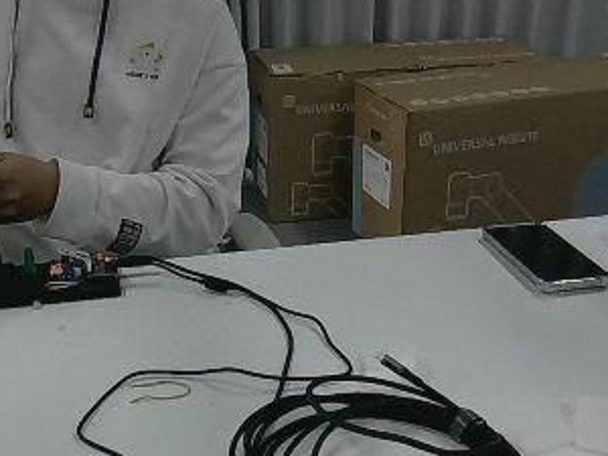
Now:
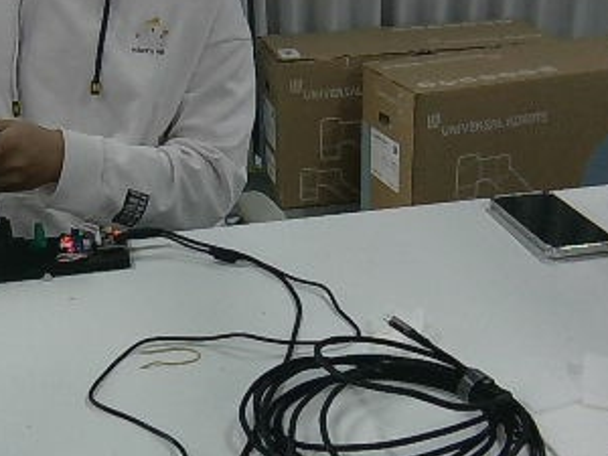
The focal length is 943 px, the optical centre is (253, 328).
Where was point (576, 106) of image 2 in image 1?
[568, 126]
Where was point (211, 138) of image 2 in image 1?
[206, 165]
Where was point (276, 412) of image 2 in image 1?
[266, 452]
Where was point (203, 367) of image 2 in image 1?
[193, 403]
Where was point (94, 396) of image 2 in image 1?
[82, 431]
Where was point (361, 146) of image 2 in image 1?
[353, 162]
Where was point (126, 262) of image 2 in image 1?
[116, 290]
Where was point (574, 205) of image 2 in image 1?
[567, 238]
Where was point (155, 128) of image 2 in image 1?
[148, 152]
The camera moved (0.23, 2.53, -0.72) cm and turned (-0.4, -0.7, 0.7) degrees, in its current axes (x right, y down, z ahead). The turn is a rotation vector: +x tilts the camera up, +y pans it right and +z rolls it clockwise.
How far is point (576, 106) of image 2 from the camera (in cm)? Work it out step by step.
Match in image 1: (568, 126)
Lens distortion: small
Without the rotation = (568, 126) rotated by (0.4, 0.7, -0.7) degrees = (579, 114)
Parallax in y = 114 - 106 = 8 px, too small to triangulate
Depth by eye ≈ 265.0 cm
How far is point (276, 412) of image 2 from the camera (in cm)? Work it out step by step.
Match in image 1: (266, 452)
Lens distortion: small
Without the rotation = (266, 452) rotated by (0.4, 0.7, -0.7) degrees = (279, 445)
Parallax in y = 445 - 412 = 33 px
Pixels from centre = 445 - 328 = 117 px
Depth = (focal length * move down - pixels from centre * move ahead) / parallax = (943 * 2.53 - 117 * (-0.72)) / 33 = (2385.79 - (-84.24)) / 33 = 2470.03 / 33 = 74.8 cm
